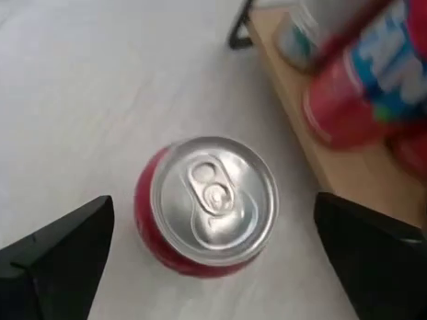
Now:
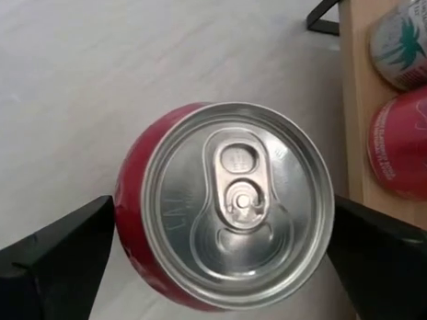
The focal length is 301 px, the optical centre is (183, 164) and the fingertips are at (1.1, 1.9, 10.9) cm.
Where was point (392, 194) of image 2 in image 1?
[338, 150]
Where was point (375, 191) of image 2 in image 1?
[325, 153]
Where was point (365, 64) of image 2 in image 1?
[281, 62]
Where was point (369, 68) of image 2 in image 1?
[285, 65]
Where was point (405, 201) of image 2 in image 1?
[353, 154]
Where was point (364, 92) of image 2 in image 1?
[288, 83]
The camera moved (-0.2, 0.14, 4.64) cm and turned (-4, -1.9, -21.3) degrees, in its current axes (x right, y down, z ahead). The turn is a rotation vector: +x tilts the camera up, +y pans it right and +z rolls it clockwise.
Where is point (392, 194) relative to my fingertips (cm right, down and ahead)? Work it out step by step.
Match in image 1: (338, 150)
Lens distortion: small
Without the rotation = (338, 150) rotated by (4, 1.9, 21.3) degrees = (349, 189)
Parallax in x = 349 − 392 = -43 px
Pixels from centre = 349 − 183 = 166 px
Depth = (focal length × move right − pixels from centre × move ahead) / parallax = (301 × (-0.2) − 166 × 4.64) / (-43) = (-60.2 − 770.24) / (-43) = -830.44 / (-43) = 19.3 cm
Right of the camera ≈ 13.6 cm
Down from the camera ≈ 2.0 cm
Offset = (right, down, depth) − fingertips = (13.6, 2.0, 19.3) − (1.1, 1.9, 10.9) = (12.5, 0.1, 8.4) cm
Would the fingertips close on that exact spot? no
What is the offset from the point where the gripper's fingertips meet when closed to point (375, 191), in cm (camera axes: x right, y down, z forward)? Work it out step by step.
Match in image 1: (325, 153)
Lens distortion: small
Without the rotation = (325, 153) rotated by (4, 1.9, 21.3) degrees = (335, 187)
Parallax in x = 335 − 375 = -40 px
Pixels from centre = 335 − 183 = 152 px
Depth = (focal length × move right − pixels from centre × move ahead) / parallax = (301 × (-0.2) − 152 × 4.64) / (-40) = (-60.2 − 705.28) / (-40) = -765.48 / (-40) = 19.1 cm
Right of the camera = (x − centre x) × depth / focal length = (375 − 183) × 19.1 / 301 = 12.2 cm
Down from the camera = (y − centre y) × depth / focal length = (191 − 164) × 19.1 / 301 = 1.7 cm
Offset = (right, down, depth) − fingertips = (12.2, 1.7, 19.1) − (1.1, 1.9, 10.9) = (11.1, -0.2, 8.2) cm
Would the fingertips close on that exact spot? no
